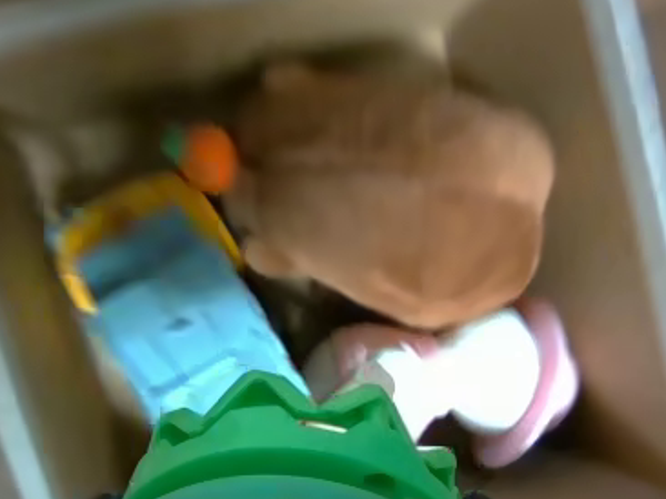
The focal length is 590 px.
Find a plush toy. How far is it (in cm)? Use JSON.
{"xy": [388, 193], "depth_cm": 17.0}
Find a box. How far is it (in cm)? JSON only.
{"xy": [617, 490], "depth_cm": 20.2}
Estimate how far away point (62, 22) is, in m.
0.145
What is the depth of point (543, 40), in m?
0.185
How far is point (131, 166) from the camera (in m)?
0.242
